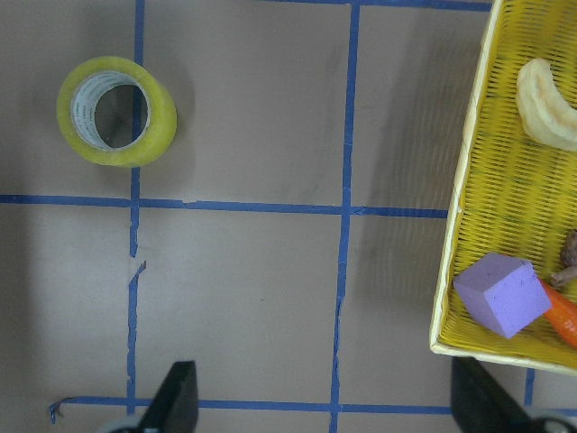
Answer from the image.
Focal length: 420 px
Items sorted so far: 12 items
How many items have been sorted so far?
So far, 12 items have been sorted.
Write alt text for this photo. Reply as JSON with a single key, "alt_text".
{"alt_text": "Top-down view of a grey surface marked with a blue grid, with a roll of tape on the left and a bin of assorted items on the right."}
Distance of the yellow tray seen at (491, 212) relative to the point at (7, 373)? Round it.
0.60 m
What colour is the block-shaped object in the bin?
The block-shaped object is purple.
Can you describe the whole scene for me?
The camera looks down on a grey surface divided into squares by blue lines. A roll of yellowish tape lies at the upper left, and a yellow bin on the right holds a purple block, a pale curved object, and a few other things. Dark, blurry gripper tips show at the bottom edge.
